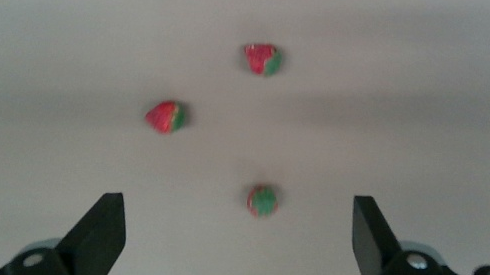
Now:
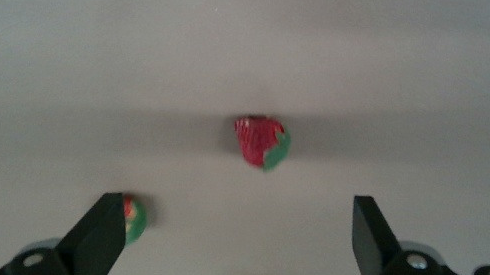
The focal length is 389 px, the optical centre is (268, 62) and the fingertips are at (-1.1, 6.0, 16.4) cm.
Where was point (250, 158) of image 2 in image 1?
[255, 66]
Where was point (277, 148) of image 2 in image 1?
[272, 60]
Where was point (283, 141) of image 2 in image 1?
[276, 56]
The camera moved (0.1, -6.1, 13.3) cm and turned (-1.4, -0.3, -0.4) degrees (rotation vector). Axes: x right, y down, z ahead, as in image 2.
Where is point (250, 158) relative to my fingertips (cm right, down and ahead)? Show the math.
Match in image 1: (255, 66)
Lens distortion: small
Corrected for the turn = (255, 66) rotated by (1.4, 0.3, 0.4) degrees = (257, 56)
Disparity in y = 56 - 158 = -102 px
Pixels from centre = 56 - 62 = -6 px
Depth = (focal length * move down - pixels from centre * move ahead) / disparity = (389 * (-6.1) - (-6) * 13.3) / (-102) = (-2372.9 - (-79.8)) / (-102) = -2293.1 / (-102) = 22.5 cm
Right of the camera = (x - centre x) * depth / focal length = (250 - 268) * 22.5 / 389 = -1.0 cm
Down from the camera = (y - centre y) * depth / focal length = (158 - 62) * 22.5 / 389 = 5.6 cm
From the fingertips = (right, down, depth) - fingertips = (-1.0, 5.6, 22.5) - (-1.1, 6.0, 16.4) = (0.1, -0.4, 6.1) cm
Between the fingers? no
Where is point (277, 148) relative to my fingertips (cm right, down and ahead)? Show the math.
Match in image 1: (272, 60)
Lens distortion: small
Corrected for the turn = (272, 60) rotated by (1.4, 0.3, 0.4) degrees = (274, 51)
Disparity in y = 51 - 148 = -97 px
Pixels from centre = 51 - 62 = -11 px
Depth = (focal length * move down - pixels from centre * move ahead) / disparity = (389 * (-6.1) - (-11) * 13.3) / (-97) = (-2372.9 - (-146.3)) / (-97) = -2226.6 / (-97) = 23.0 cm
Right of the camera = (x - centre x) * depth / focal length = (277 - 268) * 23.0 / 389 = 0.5 cm
Down from the camera = (y - centre y) * depth / focal length = (148 - 62) * 23.0 / 389 = 5.1 cm
From the fingertips = (right, down, depth) - fingertips = (0.5, 5.1, 23.0) - (-1.1, 6.0, 16.4) = (1.6, -0.9, 6.6) cm
Between the fingers? no
